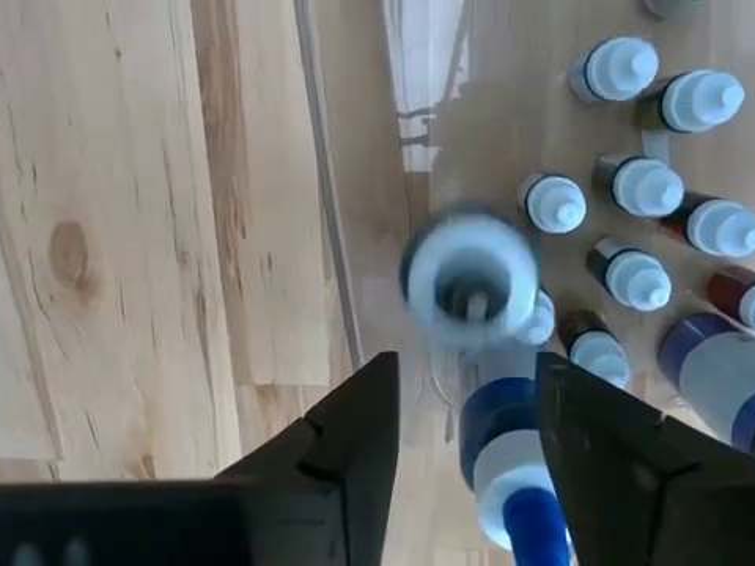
* **axial distance tip to the white cap @ (703, 96):** 6 cm
* **left or right the dark food coloring bottle @ (746, 293):** right
* **tool tip to the dark food coloring bottle @ (746, 293) along axis:** 7 cm
